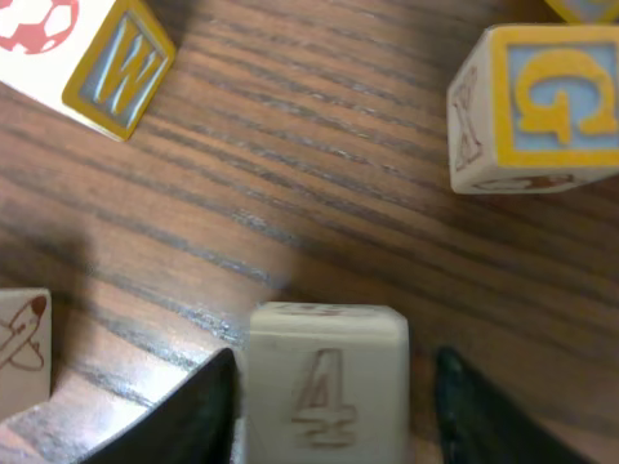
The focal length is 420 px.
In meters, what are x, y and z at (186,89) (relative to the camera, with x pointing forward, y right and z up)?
(0.116, -0.034, 0.039)

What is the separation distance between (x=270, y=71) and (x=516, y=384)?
0.106 metres

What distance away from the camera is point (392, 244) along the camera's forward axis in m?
0.109

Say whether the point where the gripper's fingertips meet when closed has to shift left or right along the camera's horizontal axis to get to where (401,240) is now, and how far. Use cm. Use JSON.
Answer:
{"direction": "right", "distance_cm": 2.0}

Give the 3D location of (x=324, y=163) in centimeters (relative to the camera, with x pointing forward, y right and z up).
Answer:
(11.2, 0.4, 1.9)

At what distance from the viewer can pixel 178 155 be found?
11.5 centimetres

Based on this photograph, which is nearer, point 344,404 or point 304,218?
point 344,404

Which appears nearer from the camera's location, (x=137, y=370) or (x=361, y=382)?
(x=361, y=382)

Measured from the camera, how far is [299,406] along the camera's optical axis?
3.08 inches

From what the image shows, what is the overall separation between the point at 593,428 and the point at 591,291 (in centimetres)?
3.5

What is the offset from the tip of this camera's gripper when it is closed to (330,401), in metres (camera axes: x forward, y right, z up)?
(-0.017, 0.000, 0.003)

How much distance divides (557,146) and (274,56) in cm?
7.6

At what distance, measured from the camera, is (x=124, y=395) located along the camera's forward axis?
0.110 metres

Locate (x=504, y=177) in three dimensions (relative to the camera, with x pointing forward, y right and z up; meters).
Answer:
(0.089, 0.042, 0.012)

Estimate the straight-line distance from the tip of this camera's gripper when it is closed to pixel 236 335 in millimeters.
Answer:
28

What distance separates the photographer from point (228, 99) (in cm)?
11.5

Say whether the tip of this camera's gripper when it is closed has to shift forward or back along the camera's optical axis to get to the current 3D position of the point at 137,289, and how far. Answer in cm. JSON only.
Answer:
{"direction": "forward", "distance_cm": 1.8}

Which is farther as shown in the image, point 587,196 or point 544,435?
point 587,196

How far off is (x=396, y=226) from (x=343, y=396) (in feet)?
0.158

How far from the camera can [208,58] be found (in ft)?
0.383

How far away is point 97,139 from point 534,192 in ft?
0.388

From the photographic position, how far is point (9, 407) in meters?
0.097

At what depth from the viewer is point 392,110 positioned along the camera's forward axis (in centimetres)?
11.3

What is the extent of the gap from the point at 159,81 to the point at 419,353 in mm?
101

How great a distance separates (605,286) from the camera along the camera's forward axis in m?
0.105
